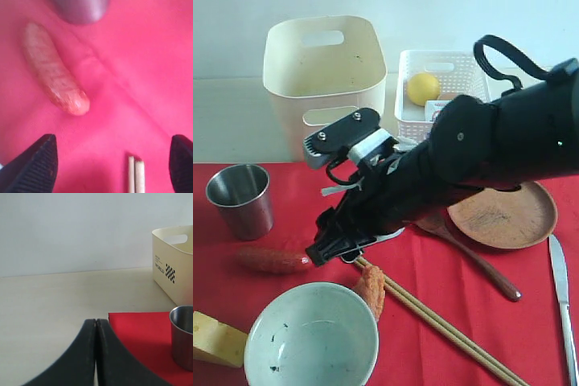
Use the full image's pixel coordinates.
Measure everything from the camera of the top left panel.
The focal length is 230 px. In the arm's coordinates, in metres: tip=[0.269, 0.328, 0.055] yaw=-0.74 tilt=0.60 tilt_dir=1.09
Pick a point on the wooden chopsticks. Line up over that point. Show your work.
Wooden chopsticks: at (135, 183)
Where the gripper would land: (127, 147)
Gap right in the image ≈ 0.006 m
Gap up in the image ≈ -0.026 m
Image right, in the arm's axes = (cos(yaw), sin(yaw)) = (cos(-0.74), sin(-0.74)) = (0.738, -0.674)
Image up, in the arm's axes = (-sin(yaw), cos(yaw)) = (0.674, 0.738)
Move = gap right × image right + gap up × image up = 0.006 × (0.738, -0.674) + (-0.026) × (0.674, 0.738) = (-0.013, -0.023) m
Target = tip + move = (0.269, 0.328) + (-0.013, -0.023) = (0.256, 0.305) m
Length of the move = √((-0.013)² + (-0.023)²) = 0.026 m
Lined up to begin with (within 0.02 m)? 0.026 ≥ 0.02, so no
